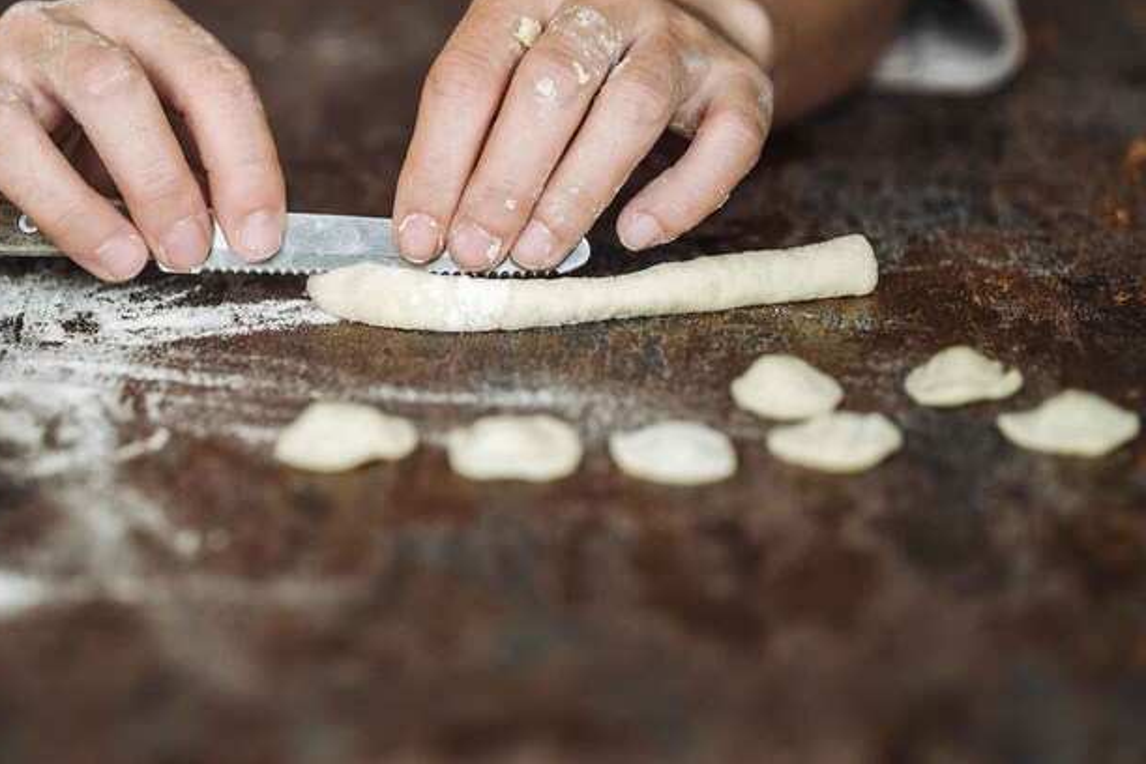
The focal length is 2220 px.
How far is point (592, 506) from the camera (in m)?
0.478
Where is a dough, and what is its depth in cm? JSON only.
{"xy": [590, 296], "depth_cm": 54.4}
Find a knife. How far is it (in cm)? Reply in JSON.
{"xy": [21, 236], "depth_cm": 55.7}
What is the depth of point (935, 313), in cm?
55.2
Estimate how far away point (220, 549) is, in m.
0.466
